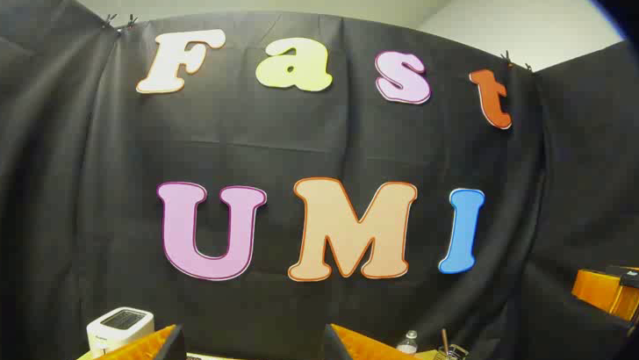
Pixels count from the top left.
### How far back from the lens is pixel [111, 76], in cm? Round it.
65

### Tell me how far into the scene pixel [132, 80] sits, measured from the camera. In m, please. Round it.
0.66

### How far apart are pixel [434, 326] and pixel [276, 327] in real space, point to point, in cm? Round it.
51

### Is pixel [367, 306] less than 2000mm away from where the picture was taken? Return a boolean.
true

